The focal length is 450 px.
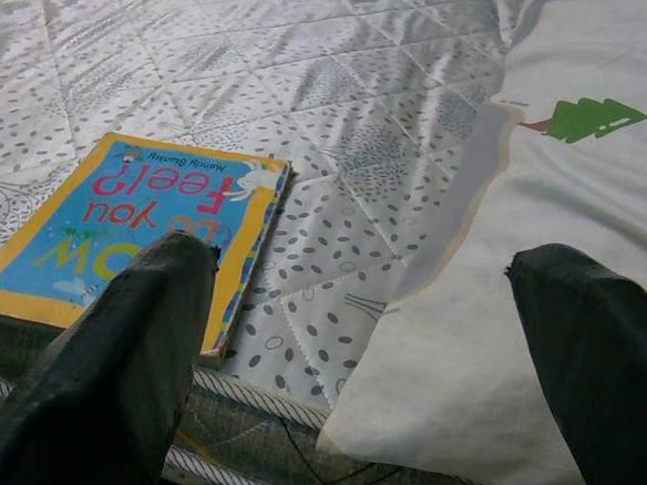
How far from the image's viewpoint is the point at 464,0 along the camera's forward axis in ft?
2.273

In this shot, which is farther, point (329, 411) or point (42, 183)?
point (42, 183)

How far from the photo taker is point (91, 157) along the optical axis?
388 millimetres

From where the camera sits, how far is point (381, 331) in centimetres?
25.1

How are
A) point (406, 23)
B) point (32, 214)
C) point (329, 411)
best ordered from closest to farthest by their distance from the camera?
point (329, 411) → point (32, 214) → point (406, 23)

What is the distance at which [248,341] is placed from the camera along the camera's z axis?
0.948ft

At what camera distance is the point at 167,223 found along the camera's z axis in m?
0.342

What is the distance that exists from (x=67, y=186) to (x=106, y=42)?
11.11 inches

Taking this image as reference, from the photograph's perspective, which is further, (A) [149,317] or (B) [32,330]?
(B) [32,330]

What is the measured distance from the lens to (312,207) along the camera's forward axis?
0.372 metres

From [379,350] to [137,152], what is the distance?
28.4cm

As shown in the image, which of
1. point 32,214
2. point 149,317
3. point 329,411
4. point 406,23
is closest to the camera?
point 149,317

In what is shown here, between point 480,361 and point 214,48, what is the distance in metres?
0.500

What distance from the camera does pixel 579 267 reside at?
8.2 centimetres

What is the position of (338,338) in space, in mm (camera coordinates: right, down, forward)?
(10, 62, 294)

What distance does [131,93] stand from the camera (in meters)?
0.476

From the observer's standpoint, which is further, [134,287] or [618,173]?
[618,173]

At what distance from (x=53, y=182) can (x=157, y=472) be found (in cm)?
37.6

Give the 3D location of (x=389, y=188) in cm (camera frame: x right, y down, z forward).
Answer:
(5.8, -4.7, 39.5)

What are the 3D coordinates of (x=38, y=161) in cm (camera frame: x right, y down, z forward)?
(-25.2, -7.2, 39.9)

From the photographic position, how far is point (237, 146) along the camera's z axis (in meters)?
0.421

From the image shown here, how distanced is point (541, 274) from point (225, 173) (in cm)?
32.8
